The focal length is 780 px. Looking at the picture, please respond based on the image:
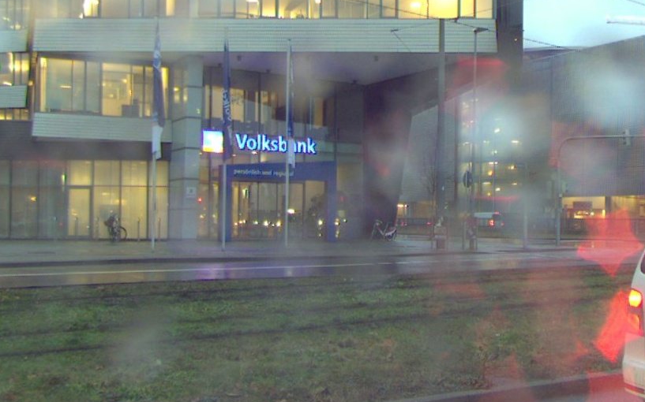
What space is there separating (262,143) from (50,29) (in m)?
11.3

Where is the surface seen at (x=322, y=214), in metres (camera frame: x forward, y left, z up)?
(39.27, 0.04, -0.65)

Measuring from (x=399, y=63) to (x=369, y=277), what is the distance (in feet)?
79.2

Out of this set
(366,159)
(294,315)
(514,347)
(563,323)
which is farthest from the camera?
(366,159)

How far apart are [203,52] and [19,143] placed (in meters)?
10.0

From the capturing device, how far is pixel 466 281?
1547 cm

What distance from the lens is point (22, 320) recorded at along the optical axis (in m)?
9.24

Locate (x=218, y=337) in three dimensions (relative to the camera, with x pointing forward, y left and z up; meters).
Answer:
(8.20, 1.10, -1.39)

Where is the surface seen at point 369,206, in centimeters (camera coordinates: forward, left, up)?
(4268, -258, -29)

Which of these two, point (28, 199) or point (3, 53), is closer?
point (28, 199)

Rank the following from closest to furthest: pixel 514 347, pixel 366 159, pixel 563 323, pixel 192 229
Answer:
pixel 514 347, pixel 563 323, pixel 192 229, pixel 366 159

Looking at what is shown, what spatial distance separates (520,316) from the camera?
9.80 metres

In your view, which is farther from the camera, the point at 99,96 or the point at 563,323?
the point at 99,96

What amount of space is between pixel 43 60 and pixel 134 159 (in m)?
6.06

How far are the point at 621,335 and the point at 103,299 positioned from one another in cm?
801

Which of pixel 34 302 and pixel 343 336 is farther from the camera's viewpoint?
pixel 34 302

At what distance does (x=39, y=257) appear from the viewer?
62.7 feet

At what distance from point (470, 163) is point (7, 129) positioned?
22135mm

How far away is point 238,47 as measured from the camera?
3523 centimetres

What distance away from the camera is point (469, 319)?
9397 mm

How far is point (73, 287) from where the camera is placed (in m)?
13.5

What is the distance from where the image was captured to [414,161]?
152ft

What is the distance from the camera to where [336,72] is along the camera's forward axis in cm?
4130
